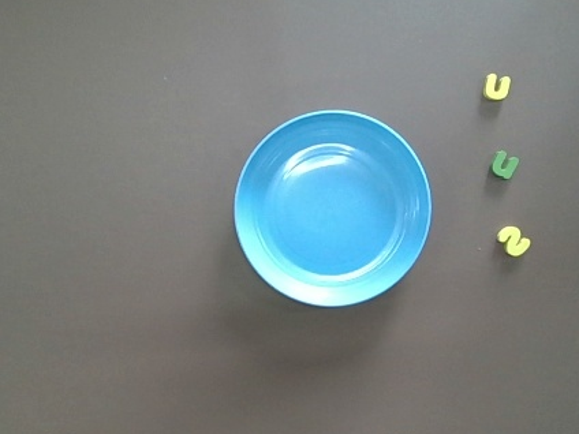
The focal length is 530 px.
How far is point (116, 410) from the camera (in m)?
0.58
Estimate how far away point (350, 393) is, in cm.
57.6
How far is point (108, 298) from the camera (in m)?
0.57
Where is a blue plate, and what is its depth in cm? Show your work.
Position in the image: (333, 208)
Endpoints: (234, 208), (432, 208)
Apparent size = 432 - 234 = 198 px
Physical size: about 19.8 cm
Distance from the camera = focal length * physical size / apparent size = 530 * 19.8 / 198 = 53.0 cm
